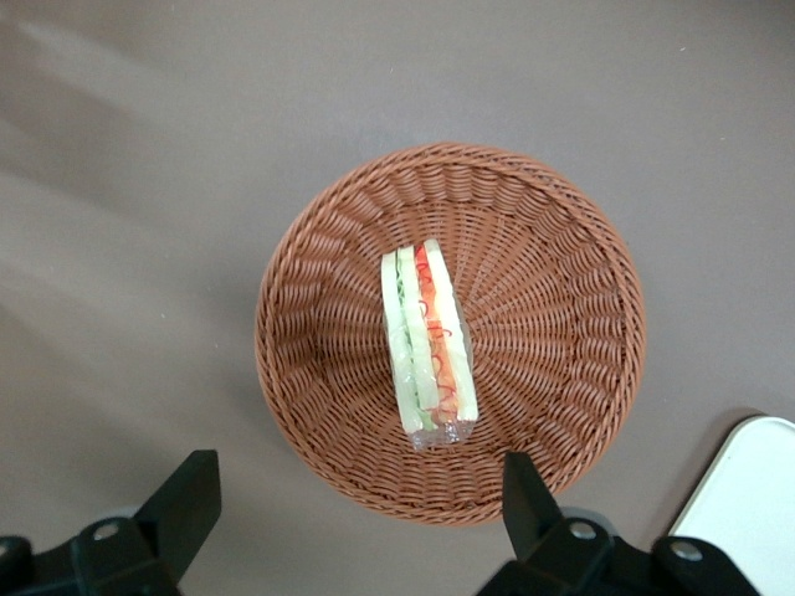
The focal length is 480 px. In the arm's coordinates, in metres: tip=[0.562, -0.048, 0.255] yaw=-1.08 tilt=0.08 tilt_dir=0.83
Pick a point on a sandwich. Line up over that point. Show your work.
Sandwich: pixel (427, 343)
Going straight down, the gripper lands at: (387, 361)
Gap right in the image ~ 0.027 m
Gap up in the image ~ 0.012 m
Image right, in the arm's axes = (cos(yaw), sin(yaw)) = (cos(-1.08), sin(-1.08)) = (0.471, -0.882)
Image up, in the arm's axes = (-sin(yaw), cos(yaw)) = (0.882, 0.471)
Move = gap right * image right + gap up * image up = 0.027 * (0.471, -0.882) + 0.012 * (0.882, 0.471) = (0.023, -0.018) m
Target = tip + move = (0.562, -0.048) + (0.023, -0.018) = (0.585, -0.066) m
Length of the move = sqrt(0.023**2 + (-0.018)**2) = 0.029 m
Already lined up (within 0.02 m)? 0.029 >= 0.02, so no
